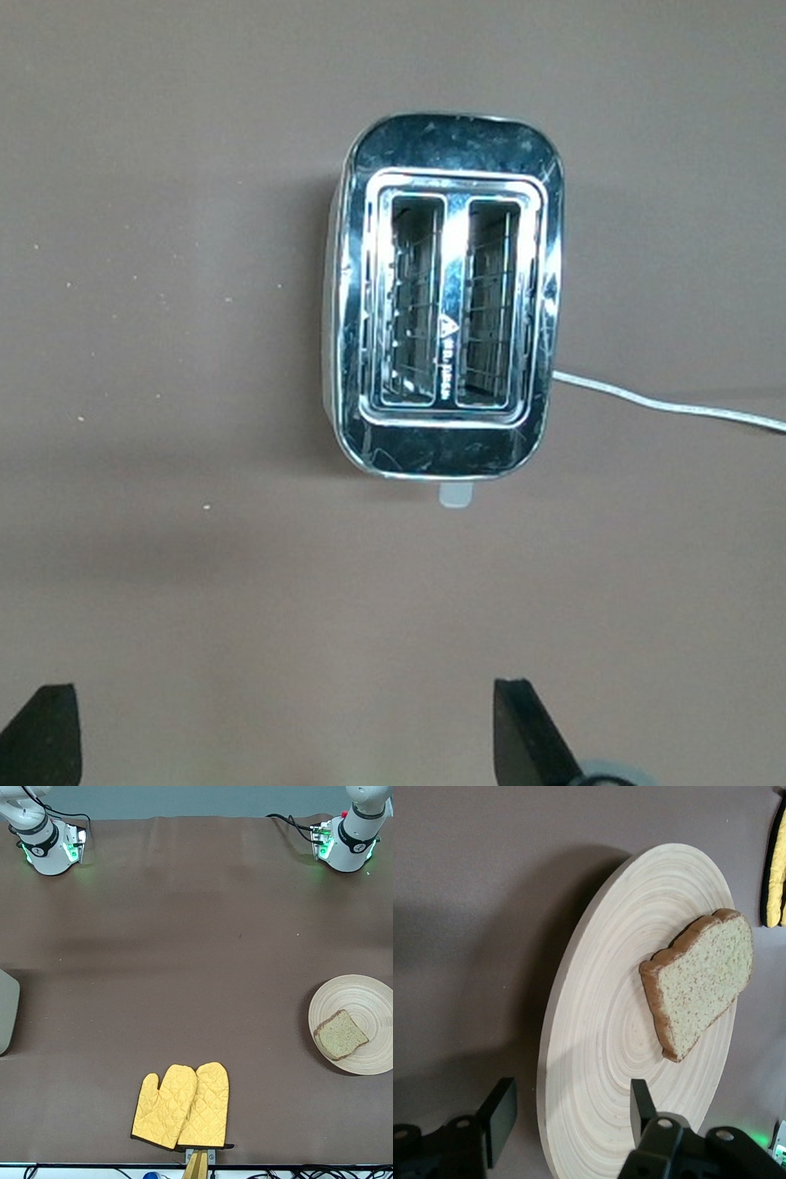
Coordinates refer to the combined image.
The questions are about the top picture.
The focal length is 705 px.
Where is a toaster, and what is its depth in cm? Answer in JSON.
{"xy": [447, 347], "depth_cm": 48.1}
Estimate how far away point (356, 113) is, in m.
0.623
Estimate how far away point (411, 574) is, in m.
0.696
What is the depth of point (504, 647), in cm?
71.4
